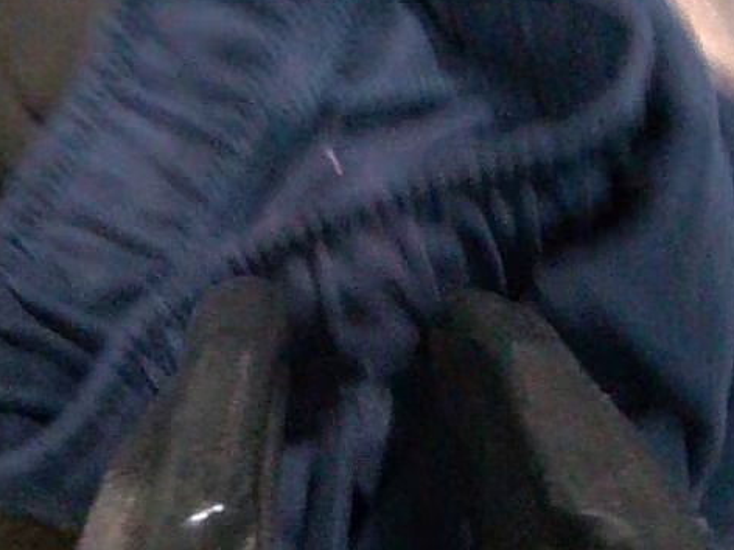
Question: Has the point at (457, 69) got more than 0.25 metres of space between it and the camera?
[1] Yes
[2] No
Answer: [2] No

Question: Depth to the point at (580, 302), please.
[1] 0.209 metres
[2] 0.142 metres
[3] 0.097 metres
Answer: [3] 0.097 metres

Question: Depth estimate for the point at (615, 277), please.
[1] 0.182 metres
[2] 0.096 metres
[3] 0.050 metres
Answer: [2] 0.096 metres

Question: Along the viewing direction, how far away is the point at (285, 101)?
[1] 0.028 metres
[2] 0.056 metres
[3] 0.014 metres
[4] 0.111 metres
Answer: [4] 0.111 metres

Question: From the camera, how far is the point at (216, 112)?
[1] 0.019 metres
[2] 0.034 metres
[3] 0.062 metres
[4] 0.113 metres
Answer: [4] 0.113 metres

Question: Roughly how far is the point at (285, 101) from the point at (580, 302) in the actual scene?
[1] 0.030 metres
[2] 0.060 metres
[3] 0.119 metres
[4] 0.236 metres
Answer: [2] 0.060 metres

Question: What depth would a depth sensor at the camera report for the point at (272, 84)?
[1] 0.112 metres
[2] 0.074 metres
Answer: [1] 0.112 metres

